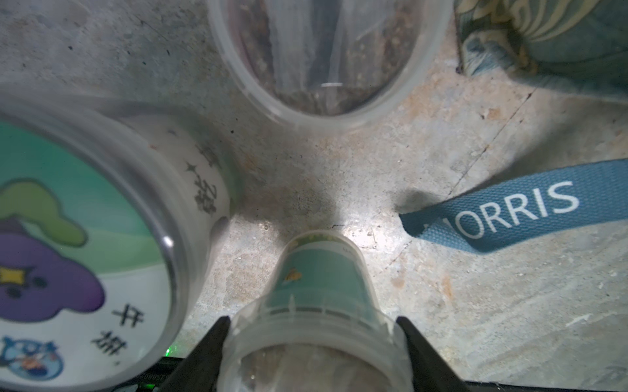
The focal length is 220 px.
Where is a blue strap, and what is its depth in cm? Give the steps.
Location: (533, 206)
Opposite edges: (511, 179), (526, 239)
Span in pixels = √((526 - 511)² + (239 - 179)²) = 62 px
Actual span ≈ 3.7 cm
Distance = focal length × actual span / span in pixels = 220 × 3.7 / 62 = 13.1 cm
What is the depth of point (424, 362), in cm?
6.9
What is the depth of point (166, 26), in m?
0.108
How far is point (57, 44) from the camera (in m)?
0.108
